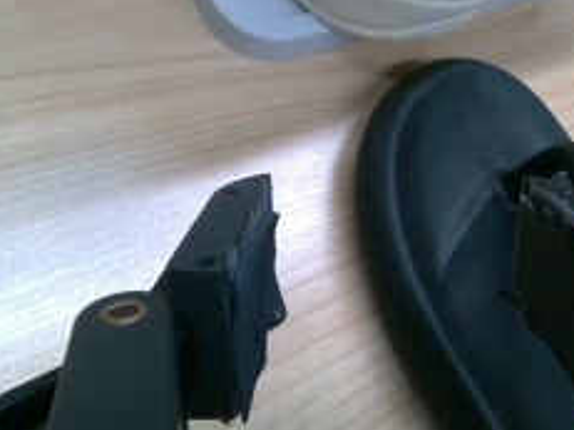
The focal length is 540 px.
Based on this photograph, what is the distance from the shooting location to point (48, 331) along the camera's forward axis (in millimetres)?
147

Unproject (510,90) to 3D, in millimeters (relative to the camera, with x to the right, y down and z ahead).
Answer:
(89, -50, 206)

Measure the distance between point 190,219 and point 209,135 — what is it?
1.19 inches

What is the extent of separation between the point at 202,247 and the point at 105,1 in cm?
13.5

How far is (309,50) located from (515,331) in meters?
0.124

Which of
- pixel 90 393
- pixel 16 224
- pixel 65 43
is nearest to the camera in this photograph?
pixel 90 393

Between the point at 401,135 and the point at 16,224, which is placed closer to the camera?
the point at 16,224

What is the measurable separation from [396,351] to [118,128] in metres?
0.113

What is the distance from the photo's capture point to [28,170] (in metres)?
0.158

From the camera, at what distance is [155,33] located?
0.186 metres

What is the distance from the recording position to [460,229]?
0.592 feet

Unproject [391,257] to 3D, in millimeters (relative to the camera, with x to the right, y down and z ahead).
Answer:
(33, 13, 167)

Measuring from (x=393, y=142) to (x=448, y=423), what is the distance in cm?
9.1

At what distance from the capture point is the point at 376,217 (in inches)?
6.76

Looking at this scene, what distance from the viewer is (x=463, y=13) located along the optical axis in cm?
18.8

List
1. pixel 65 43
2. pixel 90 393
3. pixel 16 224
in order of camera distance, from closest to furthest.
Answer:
pixel 90 393 < pixel 16 224 < pixel 65 43

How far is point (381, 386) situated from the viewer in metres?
0.170

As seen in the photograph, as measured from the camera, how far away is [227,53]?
0.192m

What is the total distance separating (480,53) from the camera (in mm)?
237

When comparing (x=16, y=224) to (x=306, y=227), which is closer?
(x=16, y=224)

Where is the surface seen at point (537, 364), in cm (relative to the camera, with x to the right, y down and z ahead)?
(8.2, 4.9, 16.8)

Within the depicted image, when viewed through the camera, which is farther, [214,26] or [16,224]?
[214,26]

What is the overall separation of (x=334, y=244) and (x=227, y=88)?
0.213 ft
